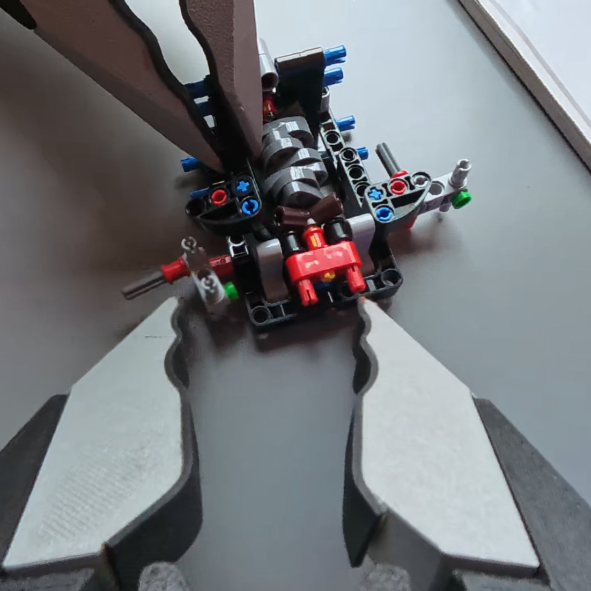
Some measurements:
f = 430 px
[INFO] measured depth of the spot at (x=337, y=428) (m): 0.146
[INFO] the spot at (x=337, y=562) ↔ the spot at (x=70, y=377) distance (m): 0.111
[INFO] measured depth of the spot at (x=70, y=377) (m): 0.149
[INFO] the spot at (x=337, y=428) → the spot at (x=239, y=52) length (m): 0.120
[INFO] the spot at (x=239, y=52) camera distance (m): 0.133
[INFO] the spot at (x=427, y=269) camera range (m): 0.169
[INFO] the spot at (x=48, y=448) observed depth (m): 0.074
